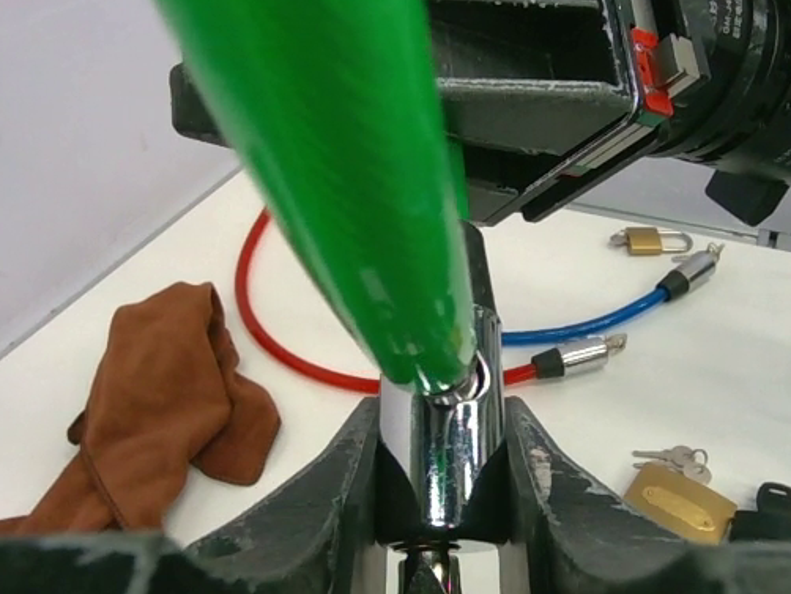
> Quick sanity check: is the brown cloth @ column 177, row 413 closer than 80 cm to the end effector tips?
yes
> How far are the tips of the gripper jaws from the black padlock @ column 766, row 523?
35.6 cm
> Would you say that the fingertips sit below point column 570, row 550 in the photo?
no
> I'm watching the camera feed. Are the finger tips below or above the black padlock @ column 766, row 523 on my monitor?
above
